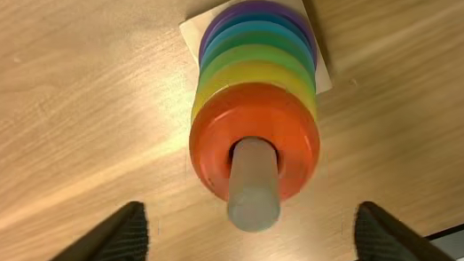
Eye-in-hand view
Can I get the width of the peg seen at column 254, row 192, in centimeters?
1.3 centimeters.

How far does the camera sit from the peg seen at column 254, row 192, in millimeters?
87 millimeters.

